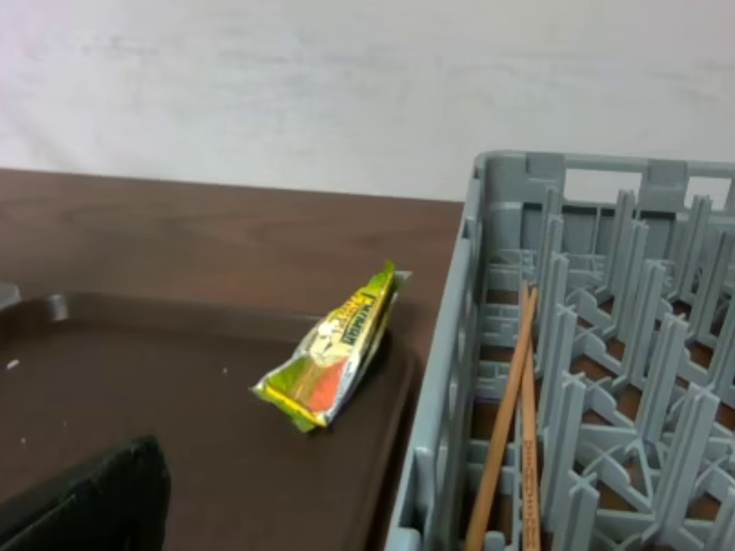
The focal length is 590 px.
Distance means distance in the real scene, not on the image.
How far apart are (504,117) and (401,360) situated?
291 mm

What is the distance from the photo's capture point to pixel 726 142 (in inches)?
20.04

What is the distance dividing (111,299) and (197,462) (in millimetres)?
176

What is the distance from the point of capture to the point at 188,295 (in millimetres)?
476

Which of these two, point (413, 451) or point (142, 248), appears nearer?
point (413, 451)

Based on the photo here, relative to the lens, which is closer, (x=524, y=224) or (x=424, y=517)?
(x=424, y=517)

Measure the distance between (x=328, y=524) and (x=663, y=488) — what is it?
6.13 inches

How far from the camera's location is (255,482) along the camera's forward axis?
31.1cm

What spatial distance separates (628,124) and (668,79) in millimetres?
52

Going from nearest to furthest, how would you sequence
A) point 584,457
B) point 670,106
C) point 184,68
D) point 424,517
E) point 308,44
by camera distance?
point 424,517, point 584,457, point 670,106, point 308,44, point 184,68

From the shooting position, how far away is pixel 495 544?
0.821 ft

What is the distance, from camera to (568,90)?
0.527 meters

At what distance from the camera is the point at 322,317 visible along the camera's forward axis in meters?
0.422

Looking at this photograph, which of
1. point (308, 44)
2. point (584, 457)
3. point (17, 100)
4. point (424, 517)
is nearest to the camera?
point (424, 517)

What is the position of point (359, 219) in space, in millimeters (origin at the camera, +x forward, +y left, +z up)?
(581, 6, 55)

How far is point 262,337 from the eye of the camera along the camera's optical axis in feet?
1.363

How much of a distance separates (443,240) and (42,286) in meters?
0.326

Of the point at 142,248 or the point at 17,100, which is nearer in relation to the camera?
the point at 142,248

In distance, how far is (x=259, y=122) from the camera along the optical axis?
2.060ft

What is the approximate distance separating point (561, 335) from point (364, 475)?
0.124 meters

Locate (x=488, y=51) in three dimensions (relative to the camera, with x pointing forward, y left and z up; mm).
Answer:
(530, -112, 206)

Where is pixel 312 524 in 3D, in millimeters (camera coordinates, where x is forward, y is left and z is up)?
(286, 25, -118)

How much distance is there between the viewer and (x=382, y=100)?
58.1 centimetres
